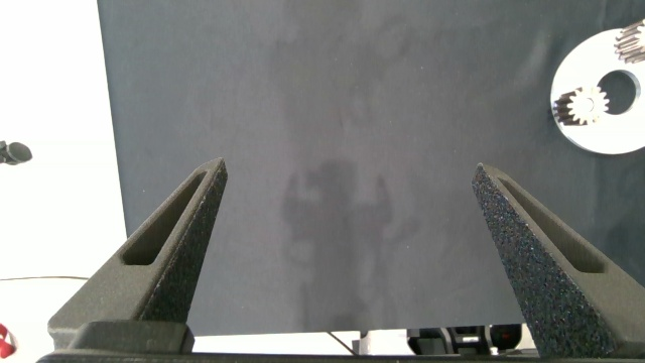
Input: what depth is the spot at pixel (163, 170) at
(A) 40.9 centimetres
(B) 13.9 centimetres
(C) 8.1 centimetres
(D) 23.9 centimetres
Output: (A) 40.9 centimetres
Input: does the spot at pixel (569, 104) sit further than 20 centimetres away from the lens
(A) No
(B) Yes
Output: (B) Yes
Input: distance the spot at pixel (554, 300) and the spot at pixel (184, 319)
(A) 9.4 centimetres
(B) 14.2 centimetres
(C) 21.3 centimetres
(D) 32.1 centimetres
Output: (A) 9.4 centimetres
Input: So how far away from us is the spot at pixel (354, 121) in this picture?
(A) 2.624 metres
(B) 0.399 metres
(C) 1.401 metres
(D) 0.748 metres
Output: (B) 0.399 metres
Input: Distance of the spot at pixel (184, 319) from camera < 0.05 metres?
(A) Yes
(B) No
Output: (B) No
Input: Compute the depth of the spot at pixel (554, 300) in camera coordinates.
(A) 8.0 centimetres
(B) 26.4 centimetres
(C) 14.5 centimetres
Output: (A) 8.0 centimetres
